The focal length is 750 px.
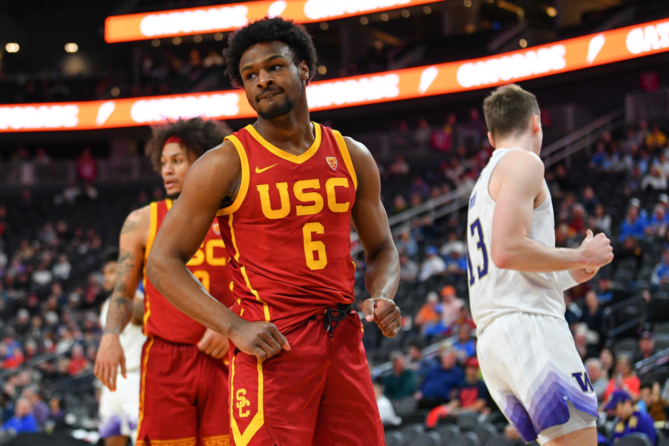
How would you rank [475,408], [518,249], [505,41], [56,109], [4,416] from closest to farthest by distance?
[518,249]
[475,408]
[4,416]
[505,41]
[56,109]

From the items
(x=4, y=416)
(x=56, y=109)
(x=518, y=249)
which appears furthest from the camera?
(x=56, y=109)

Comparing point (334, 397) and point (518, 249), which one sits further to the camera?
point (518, 249)

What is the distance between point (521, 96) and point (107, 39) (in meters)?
26.2

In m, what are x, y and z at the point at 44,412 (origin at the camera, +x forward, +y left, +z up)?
(11.53, 4.47, -2.93)

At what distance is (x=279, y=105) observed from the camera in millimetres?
2869

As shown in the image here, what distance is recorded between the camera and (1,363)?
623 inches

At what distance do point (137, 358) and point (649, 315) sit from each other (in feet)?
21.2

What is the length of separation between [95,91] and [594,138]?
63.8ft

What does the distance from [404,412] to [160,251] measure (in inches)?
294

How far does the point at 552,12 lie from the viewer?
24594 mm

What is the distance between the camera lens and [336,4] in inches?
958

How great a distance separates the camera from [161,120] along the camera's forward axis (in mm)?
5027

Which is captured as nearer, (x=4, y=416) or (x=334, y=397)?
(x=334, y=397)

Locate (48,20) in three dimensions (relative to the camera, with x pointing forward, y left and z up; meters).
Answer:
(32.44, 12.42, 8.82)

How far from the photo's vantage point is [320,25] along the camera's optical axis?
26.6 metres

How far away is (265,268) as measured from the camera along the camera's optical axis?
2.79 m

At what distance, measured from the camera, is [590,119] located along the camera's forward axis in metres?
21.0

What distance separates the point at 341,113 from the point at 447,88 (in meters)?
4.27

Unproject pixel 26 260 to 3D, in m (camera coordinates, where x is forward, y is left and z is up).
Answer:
(22.06, 9.10, -1.12)

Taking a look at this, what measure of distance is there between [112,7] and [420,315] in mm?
25310

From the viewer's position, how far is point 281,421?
8.67 ft
